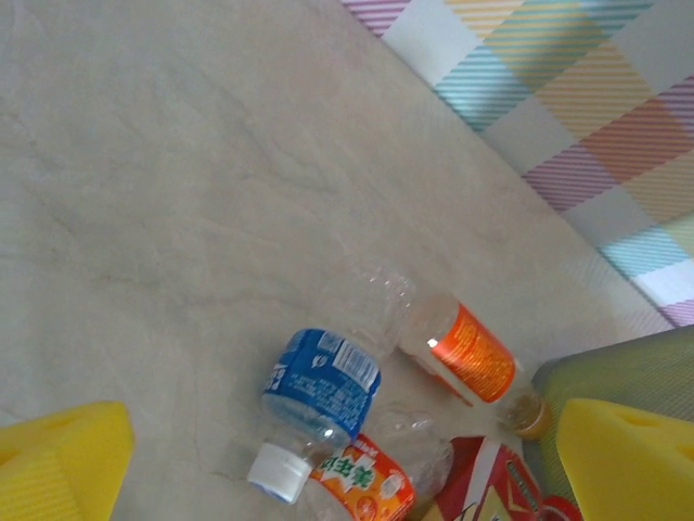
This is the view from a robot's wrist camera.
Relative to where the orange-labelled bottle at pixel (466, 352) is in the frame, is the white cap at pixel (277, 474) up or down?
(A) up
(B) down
B
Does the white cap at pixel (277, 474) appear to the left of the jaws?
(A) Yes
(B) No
A
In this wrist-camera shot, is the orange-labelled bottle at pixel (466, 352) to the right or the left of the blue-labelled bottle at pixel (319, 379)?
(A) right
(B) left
A
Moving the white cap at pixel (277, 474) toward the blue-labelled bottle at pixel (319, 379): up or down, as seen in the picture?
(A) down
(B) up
B
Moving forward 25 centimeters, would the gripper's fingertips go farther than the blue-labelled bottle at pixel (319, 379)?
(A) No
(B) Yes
B
